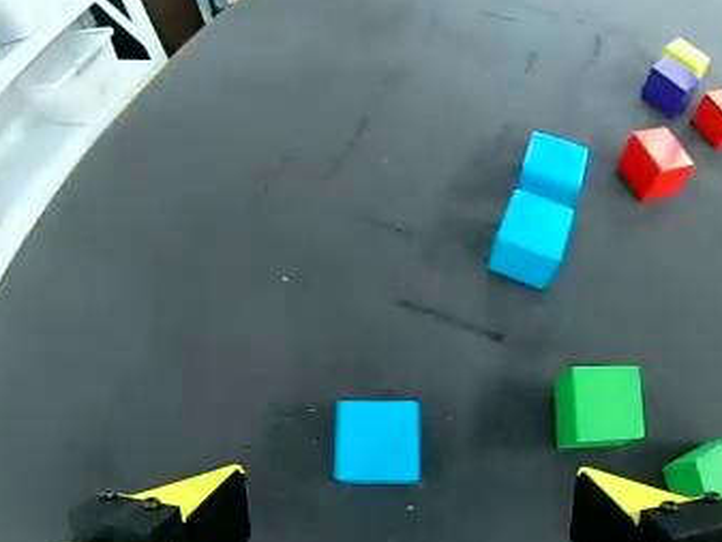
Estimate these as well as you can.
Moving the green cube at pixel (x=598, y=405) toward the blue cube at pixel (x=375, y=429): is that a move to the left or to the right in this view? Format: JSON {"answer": "left"}
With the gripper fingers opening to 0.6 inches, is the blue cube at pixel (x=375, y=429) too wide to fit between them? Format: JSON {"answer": true}
